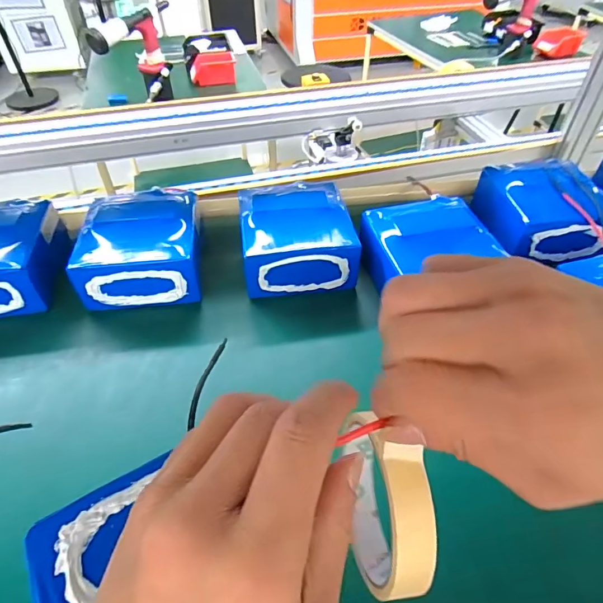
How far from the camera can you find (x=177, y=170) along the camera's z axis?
2076 mm

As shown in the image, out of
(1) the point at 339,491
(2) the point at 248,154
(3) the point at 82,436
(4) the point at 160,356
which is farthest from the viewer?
(2) the point at 248,154

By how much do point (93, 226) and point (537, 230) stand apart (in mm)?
555

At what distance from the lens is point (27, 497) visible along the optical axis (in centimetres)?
38.6

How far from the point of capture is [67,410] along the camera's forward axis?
0.440m

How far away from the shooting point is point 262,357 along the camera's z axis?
1.589 ft

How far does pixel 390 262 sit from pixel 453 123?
1.117 m

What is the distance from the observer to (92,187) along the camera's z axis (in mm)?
1368

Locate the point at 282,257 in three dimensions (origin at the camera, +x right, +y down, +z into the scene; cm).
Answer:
(-2.2, -5.3, 51.3)

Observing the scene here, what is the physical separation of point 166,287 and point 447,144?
1.297m

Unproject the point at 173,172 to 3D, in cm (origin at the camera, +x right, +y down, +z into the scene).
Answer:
(-61.3, -61.8, 207.2)

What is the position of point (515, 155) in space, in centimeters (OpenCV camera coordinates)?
(51.7, -35.3, 104.4)

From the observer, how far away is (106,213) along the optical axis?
0.533 metres

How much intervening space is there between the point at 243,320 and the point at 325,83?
1044mm

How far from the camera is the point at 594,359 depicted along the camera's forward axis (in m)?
0.129

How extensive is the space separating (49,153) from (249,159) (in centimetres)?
98.0

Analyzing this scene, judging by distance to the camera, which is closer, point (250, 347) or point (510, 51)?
point (250, 347)

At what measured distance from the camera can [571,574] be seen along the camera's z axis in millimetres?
326

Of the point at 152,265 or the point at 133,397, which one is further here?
the point at 152,265

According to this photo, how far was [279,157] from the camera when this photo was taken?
2.199 metres

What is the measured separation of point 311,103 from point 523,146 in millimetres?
645

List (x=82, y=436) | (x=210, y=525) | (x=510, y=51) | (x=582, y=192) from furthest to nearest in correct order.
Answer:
1. (x=510, y=51)
2. (x=582, y=192)
3. (x=82, y=436)
4. (x=210, y=525)
